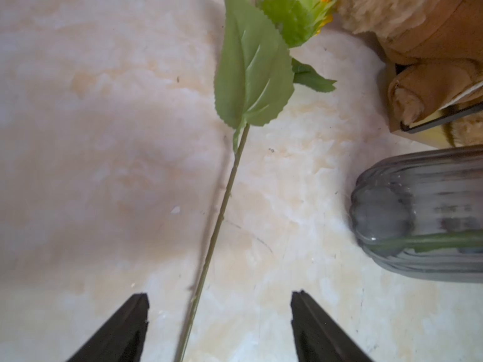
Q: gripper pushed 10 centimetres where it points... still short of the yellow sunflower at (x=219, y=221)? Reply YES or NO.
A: NO
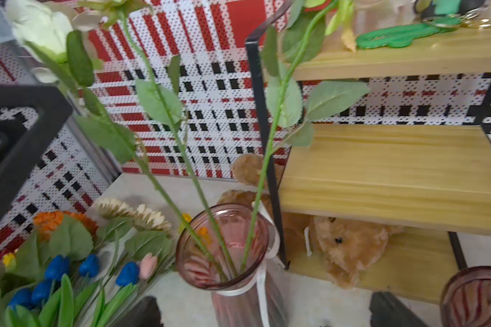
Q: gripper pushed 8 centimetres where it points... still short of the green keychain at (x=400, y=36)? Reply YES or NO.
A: YES
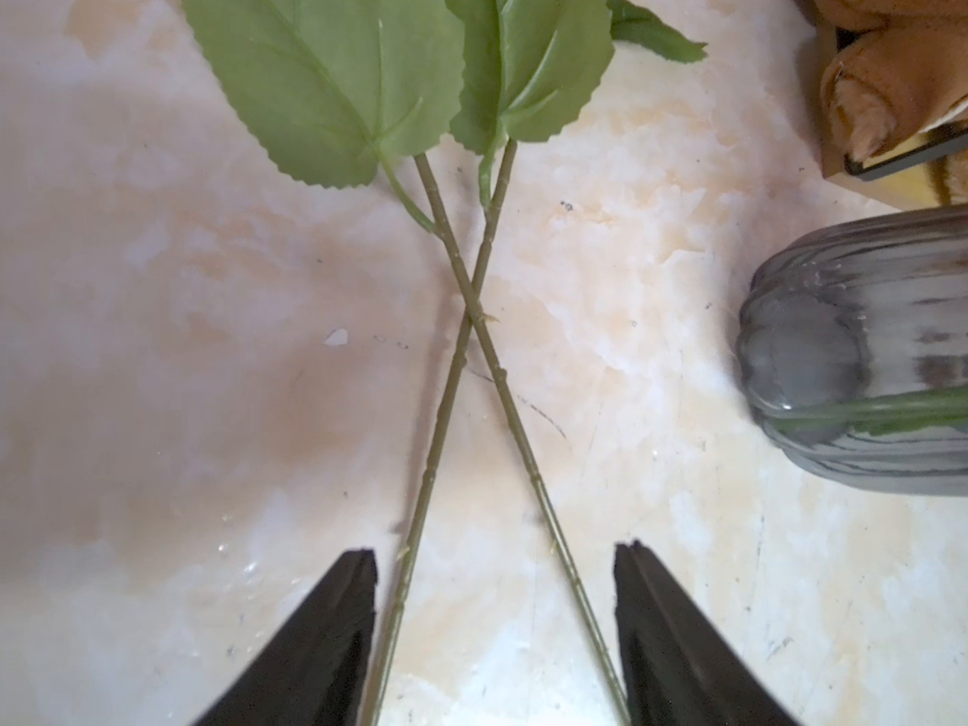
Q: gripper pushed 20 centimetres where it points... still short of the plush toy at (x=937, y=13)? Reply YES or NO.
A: NO
